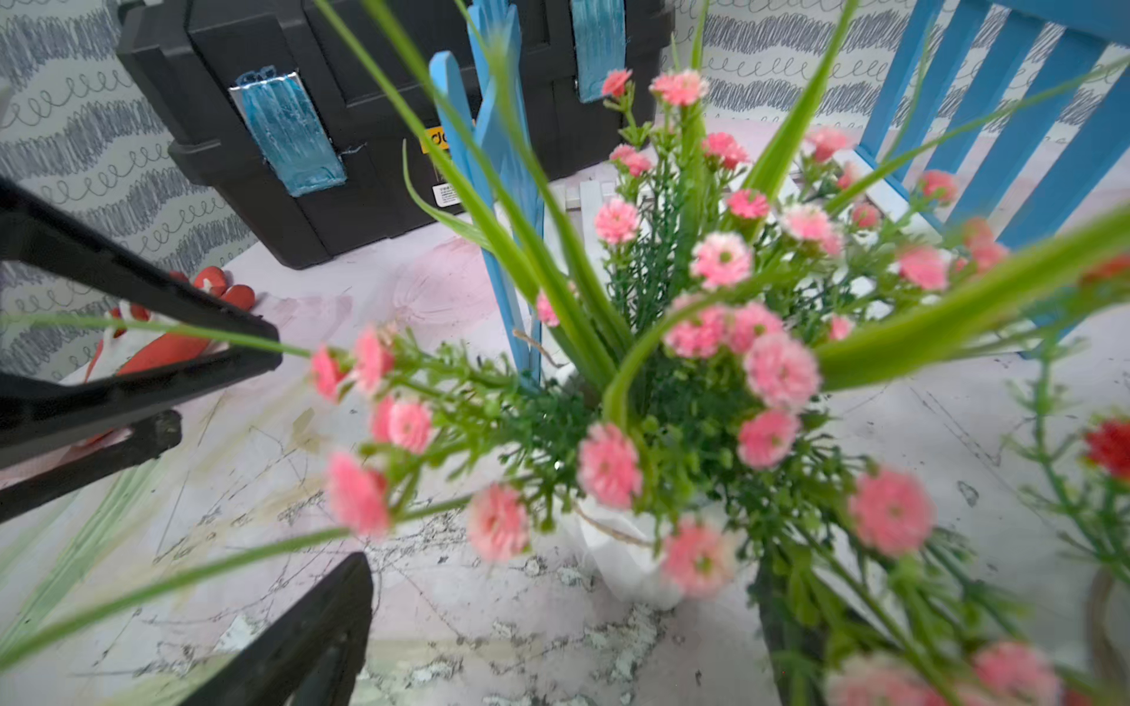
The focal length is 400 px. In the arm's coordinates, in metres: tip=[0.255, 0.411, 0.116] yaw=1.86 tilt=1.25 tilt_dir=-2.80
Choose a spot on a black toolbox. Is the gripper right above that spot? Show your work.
Black toolbox: pixel (190, 45)
Going straight down, the gripper lands at: (592, 653)
Gap right in the image ≈ -0.226 m
Gap up in the image ≈ 0.262 m
Image right, in the arm's axes = (cos(yaw), sin(yaw)) = (cos(1.86), sin(1.86)) = (-0.285, 0.958)
Image up, in the arm's axes = (-sin(yaw), cos(yaw)) = (-0.958, -0.285)
Move = gap right × image right + gap up × image up = -0.226 × (-0.285, 0.958) + 0.262 × (-0.958, -0.285) = (-0.187, -0.291) m
Target = tip + move = (0.255, 0.411) + (-0.187, -0.291) = (0.068, 0.120) m
Distance to move = √((-0.187)² + (-0.291)²) = 0.346 m
Lined up (within 0.02 m)? 0.346 ≥ 0.02, so no
